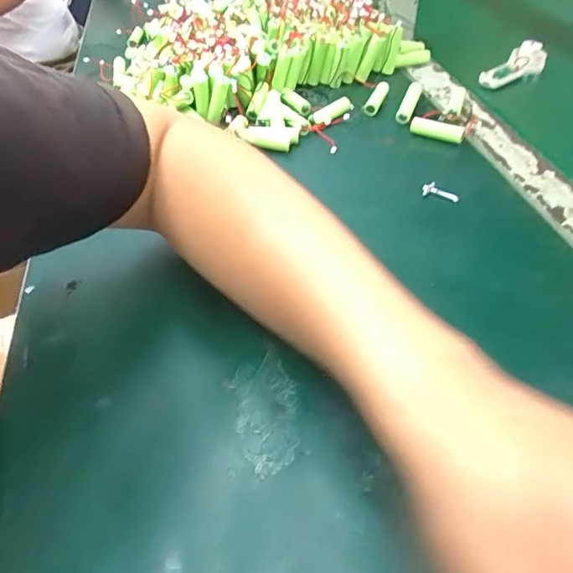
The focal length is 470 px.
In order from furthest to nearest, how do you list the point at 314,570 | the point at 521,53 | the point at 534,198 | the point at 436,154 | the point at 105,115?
the point at 521,53, the point at 436,154, the point at 534,198, the point at 105,115, the point at 314,570

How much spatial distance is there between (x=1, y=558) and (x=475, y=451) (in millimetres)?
224

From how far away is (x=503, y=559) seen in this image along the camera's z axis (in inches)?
5.72

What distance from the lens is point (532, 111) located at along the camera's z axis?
97.2 centimetres

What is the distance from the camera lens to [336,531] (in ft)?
0.736

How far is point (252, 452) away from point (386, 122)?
367mm

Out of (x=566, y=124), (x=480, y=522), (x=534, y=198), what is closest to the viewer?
(x=480, y=522)

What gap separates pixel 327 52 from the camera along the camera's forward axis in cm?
50.3

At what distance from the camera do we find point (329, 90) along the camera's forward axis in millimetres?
535

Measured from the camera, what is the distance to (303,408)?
265mm

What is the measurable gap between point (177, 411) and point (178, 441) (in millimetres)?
20

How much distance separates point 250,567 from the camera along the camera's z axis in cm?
22.0

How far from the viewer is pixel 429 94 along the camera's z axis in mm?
530

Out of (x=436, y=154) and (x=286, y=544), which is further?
(x=436, y=154)

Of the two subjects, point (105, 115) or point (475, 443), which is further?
point (105, 115)

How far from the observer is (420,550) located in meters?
0.213

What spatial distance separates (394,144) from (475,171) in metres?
0.088

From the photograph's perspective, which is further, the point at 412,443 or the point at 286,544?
the point at 286,544

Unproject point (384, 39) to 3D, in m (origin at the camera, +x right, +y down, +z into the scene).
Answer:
(0.110, -0.278, 0.530)

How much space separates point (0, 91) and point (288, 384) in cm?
20.3

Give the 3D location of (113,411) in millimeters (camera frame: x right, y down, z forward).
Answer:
(-100, 73, 272)

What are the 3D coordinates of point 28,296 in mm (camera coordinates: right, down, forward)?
(-188, 7, 343)

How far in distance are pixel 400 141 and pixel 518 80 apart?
22.8 centimetres
